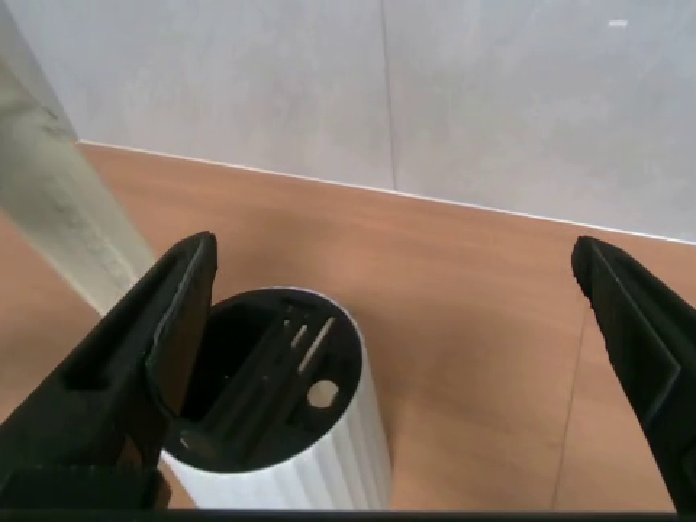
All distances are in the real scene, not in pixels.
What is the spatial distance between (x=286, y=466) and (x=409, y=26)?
523 mm

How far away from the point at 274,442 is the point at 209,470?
0.125 feet

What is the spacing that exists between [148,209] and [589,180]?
737 mm

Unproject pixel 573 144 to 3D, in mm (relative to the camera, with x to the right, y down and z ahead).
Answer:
(283, -147, 581)

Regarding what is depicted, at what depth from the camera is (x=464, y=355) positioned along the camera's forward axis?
540 mm

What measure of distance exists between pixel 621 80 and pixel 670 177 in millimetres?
140

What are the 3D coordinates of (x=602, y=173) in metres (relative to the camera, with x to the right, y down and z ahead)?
(0.324, -0.112, 0.590)

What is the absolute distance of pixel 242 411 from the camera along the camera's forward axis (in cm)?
29.5

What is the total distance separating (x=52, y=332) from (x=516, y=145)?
693 mm

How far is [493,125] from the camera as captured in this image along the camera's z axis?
613 millimetres

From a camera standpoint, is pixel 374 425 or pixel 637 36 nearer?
pixel 374 425

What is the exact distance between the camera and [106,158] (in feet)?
3.44

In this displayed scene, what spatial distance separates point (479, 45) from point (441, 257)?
0.909 feet

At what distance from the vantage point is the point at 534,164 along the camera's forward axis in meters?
0.62

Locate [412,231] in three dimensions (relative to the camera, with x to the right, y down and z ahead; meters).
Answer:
(0.098, -0.045, 0.720)

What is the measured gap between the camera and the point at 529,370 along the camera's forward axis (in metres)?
0.51

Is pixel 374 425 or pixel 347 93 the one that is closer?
pixel 374 425

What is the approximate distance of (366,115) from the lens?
69.3 cm

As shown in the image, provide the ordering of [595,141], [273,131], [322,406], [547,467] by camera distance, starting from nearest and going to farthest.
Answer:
[322,406] → [547,467] → [595,141] → [273,131]

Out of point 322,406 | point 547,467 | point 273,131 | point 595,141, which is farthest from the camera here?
point 273,131

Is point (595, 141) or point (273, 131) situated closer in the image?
point (595, 141)

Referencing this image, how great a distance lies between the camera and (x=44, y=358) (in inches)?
25.19

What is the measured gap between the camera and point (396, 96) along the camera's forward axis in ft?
2.14
